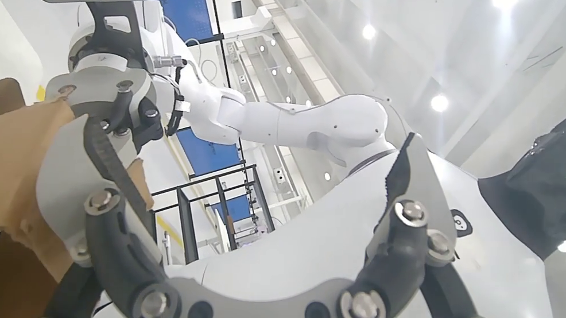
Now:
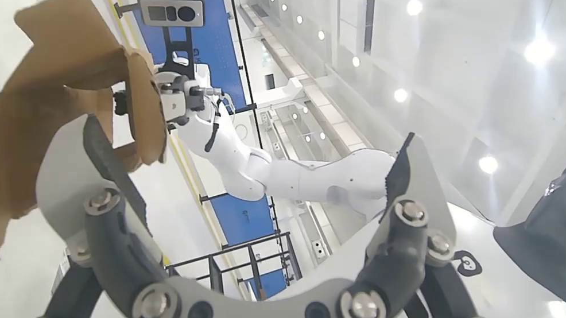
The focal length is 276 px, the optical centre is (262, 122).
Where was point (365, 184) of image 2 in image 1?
[347, 131]
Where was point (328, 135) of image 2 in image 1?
[294, 70]
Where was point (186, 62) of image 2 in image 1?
moved
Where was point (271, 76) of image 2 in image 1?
[238, 3]
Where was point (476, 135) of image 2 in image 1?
[433, 76]
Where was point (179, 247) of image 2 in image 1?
[145, 180]
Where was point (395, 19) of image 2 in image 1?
out of view
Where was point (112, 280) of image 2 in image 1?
on the gripper
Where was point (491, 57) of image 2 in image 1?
out of view
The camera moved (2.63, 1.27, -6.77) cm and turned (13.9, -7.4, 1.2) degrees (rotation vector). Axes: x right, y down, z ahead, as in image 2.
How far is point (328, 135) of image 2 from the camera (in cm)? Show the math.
Same point in image 1: (294, 70)
Lens distortion: small
With the camera's turn undone = (294, 70) rotated by (-13.9, 7.4, -1.2) degrees = (330, 136)
Shift in x = 330 - 328 = 2 px, too small to triangulate
Depth by eye: about 656.5 cm
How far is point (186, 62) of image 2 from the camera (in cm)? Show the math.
Same point in image 1: it moved, so can't triangulate
Depth by eye: about 35.8 cm
